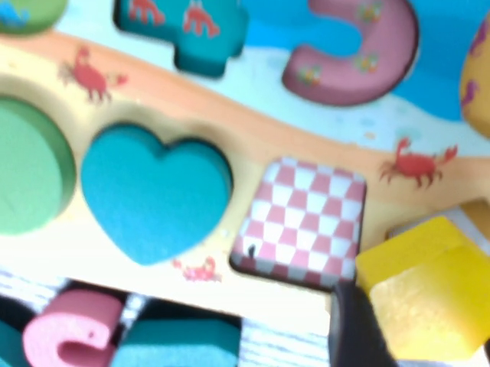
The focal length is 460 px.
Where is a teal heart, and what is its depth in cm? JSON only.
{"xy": [153, 191], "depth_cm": 10.3}
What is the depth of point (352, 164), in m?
0.11
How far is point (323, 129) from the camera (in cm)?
10.3
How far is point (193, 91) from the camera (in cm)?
10.1
